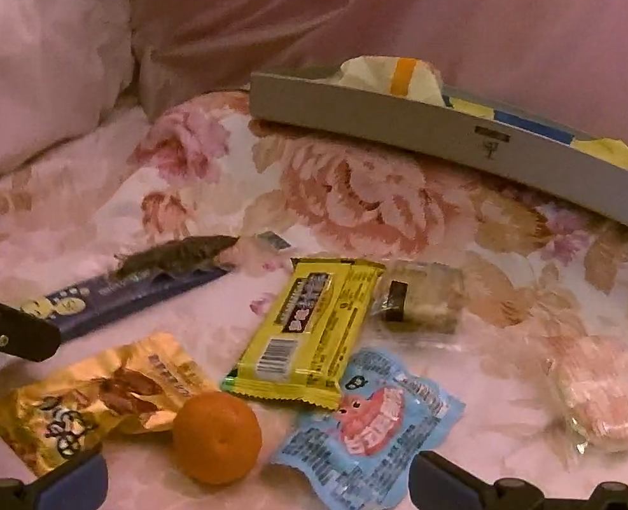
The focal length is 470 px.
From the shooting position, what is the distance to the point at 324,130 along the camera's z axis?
13.51 inches

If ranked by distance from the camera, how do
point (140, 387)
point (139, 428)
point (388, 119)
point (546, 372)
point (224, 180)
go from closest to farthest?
1. point (139, 428)
2. point (140, 387)
3. point (546, 372)
4. point (388, 119)
5. point (224, 180)

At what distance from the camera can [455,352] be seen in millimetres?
252

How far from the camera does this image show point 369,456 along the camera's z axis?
0.181m

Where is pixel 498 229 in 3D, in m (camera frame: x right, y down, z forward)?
(0.129, -0.022, 0.312)

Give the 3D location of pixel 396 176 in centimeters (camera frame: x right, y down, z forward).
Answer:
(5.9, -5.7, 33.3)

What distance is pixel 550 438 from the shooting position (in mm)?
205

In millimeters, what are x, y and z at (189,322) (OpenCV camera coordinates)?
(-68, 36, 247)

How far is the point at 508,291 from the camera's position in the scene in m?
0.298

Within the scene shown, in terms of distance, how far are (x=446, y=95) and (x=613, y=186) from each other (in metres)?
0.301

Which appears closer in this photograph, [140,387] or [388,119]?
[140,387]

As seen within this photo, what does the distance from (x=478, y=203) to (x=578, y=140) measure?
26.6 cm

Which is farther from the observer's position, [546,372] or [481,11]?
[481,11]

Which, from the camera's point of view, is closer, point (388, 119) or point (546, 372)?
point (546, 372)

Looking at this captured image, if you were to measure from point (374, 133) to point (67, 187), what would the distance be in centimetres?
25.8

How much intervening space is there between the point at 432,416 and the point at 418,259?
13.0 centimetres

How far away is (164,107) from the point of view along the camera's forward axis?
1.610 ft

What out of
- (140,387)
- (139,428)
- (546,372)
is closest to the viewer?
(139,428)

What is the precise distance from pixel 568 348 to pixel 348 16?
1.449 ft

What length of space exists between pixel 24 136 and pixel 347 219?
0.262 metres

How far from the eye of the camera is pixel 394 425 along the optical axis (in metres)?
0.197

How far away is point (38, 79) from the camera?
0.323 metres

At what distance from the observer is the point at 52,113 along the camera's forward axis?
1.136 feet
